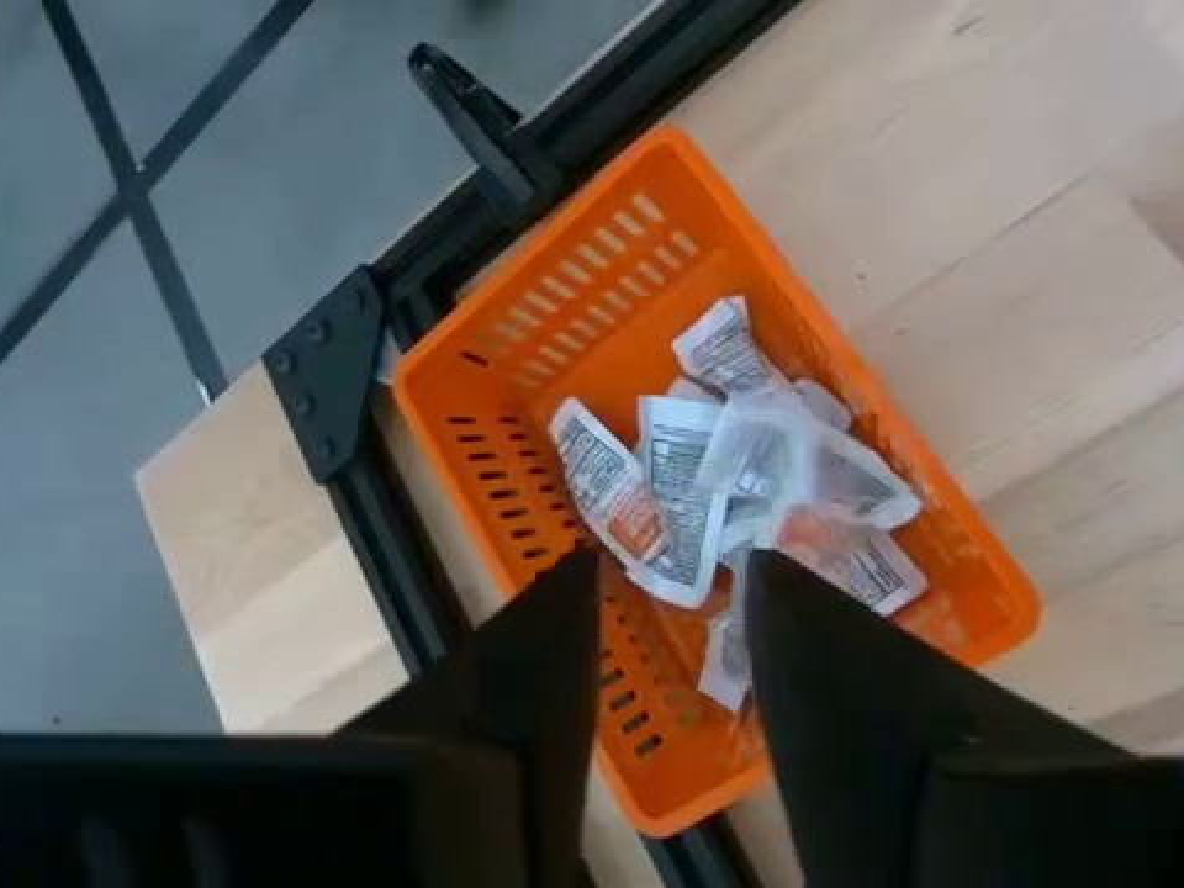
Input: What depth would a depth sensor at the camera report for the white packet seen at <612, 497>? Tell me briefly.
Output: 10.1 in from the camera.
Input: What depth would a depth sensor at the camera report for the orange basket? Tell me briefly.
Output: 10.2 in from the camera.
Input: Could you work out the distance between the white packet seen at <612, 497> and the orange basket seen at <563, 329>? Tell me briefly.
Output: It comes to 2.2 in.
